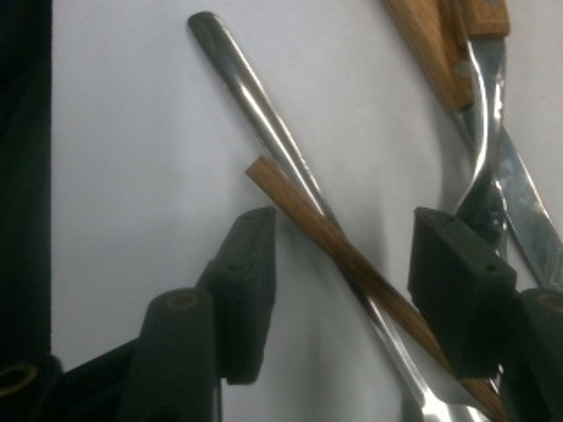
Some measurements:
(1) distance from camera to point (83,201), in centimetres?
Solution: 11 centimetres
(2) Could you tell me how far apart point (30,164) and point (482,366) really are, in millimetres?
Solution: 121 millimetres
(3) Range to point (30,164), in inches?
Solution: 4 inches
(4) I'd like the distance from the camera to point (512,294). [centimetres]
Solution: 7 centimetres
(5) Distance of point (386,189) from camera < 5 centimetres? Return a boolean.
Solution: False
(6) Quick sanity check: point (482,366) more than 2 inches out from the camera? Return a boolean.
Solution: True
